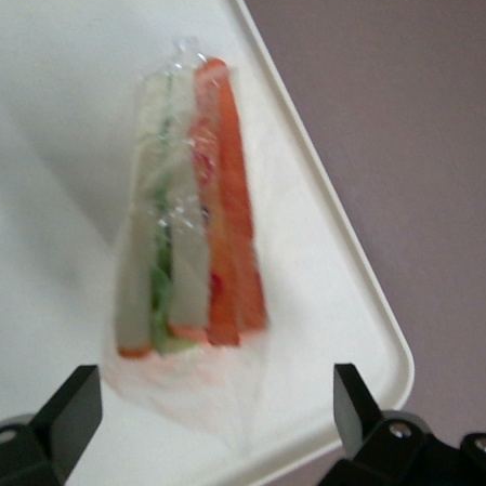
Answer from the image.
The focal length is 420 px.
shift to point the fingers at the tray at x=15, y=129 = left 11.3 centimeters, up 9.6 centimeters
the tray at x=15, y=129 distance along gripper axis = 7.5 centimeters
wrist-cam end effector alignment to the sandwich at x=186, y=259 = left 1.1 centimeters, up 4.3 centimeters
